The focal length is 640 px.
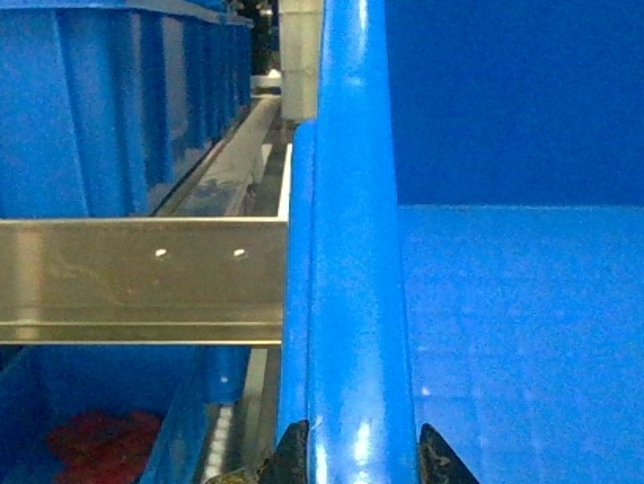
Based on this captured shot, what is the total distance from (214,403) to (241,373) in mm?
76

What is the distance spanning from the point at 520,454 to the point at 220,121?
2.365 feet

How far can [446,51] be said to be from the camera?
0.804 ft

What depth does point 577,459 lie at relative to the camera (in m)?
0.247

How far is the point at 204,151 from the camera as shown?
76.5 centimetres

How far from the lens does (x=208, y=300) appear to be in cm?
46.6

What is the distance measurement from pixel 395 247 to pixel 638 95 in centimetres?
19.0

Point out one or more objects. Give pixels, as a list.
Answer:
- horizontal shiny steel rail [40, 278]

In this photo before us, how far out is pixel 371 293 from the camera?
0.110m

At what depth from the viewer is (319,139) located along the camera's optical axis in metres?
0.136

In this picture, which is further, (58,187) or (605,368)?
(58,187)

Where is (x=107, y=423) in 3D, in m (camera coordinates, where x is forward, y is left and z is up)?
(1.043, 0.364, -0.309)

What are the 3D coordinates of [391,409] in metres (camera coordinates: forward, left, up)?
(0.094, -0.011, -0.025)

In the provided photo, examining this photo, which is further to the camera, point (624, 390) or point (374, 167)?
point (624, 390)

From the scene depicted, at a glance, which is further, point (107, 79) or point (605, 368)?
point (107, 79)

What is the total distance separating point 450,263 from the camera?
292mm

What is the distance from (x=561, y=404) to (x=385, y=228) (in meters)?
0.181

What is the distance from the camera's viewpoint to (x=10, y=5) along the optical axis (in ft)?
1.318
